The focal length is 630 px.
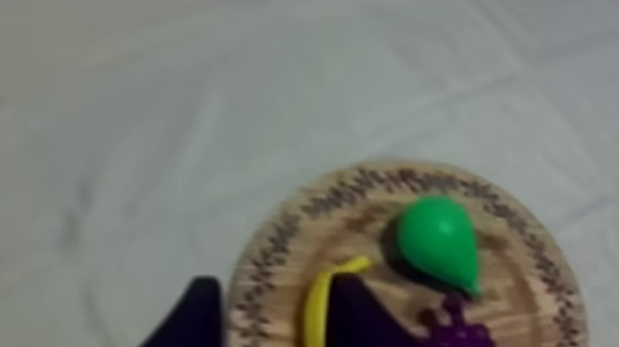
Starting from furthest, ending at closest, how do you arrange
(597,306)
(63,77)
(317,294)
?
(63,77), (597,306), (317,294)

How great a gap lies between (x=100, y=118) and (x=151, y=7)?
131 millimetres

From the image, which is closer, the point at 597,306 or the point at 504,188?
the point at 597,306

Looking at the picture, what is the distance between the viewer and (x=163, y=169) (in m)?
0.560

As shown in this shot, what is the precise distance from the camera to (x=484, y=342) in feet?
1.537

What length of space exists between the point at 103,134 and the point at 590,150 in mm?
522

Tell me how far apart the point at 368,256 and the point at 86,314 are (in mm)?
248

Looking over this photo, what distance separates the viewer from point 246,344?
18.95 inches

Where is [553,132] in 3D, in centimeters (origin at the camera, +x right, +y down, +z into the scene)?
(27.4, -4.5, 65.8)

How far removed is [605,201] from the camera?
2.038 feet

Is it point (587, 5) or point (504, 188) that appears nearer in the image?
point (504, 188)

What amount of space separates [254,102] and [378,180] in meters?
0.147

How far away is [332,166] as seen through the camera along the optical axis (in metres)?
0.591

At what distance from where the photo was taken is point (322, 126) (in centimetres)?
61.4

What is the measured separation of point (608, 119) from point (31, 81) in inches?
25.71

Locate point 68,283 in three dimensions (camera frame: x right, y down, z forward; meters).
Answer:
(-0.201, 0.093, 0.489)

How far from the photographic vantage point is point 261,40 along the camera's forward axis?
2.154 feet

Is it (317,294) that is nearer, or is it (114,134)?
(317,294)

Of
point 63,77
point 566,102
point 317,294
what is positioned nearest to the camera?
point 317,294

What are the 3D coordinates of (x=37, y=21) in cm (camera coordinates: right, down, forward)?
(-26.2, -14.8, 55.0)

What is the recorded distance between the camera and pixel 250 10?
67.4cm

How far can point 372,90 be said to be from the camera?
0.646 m

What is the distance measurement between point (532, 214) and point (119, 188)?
393 millimetres
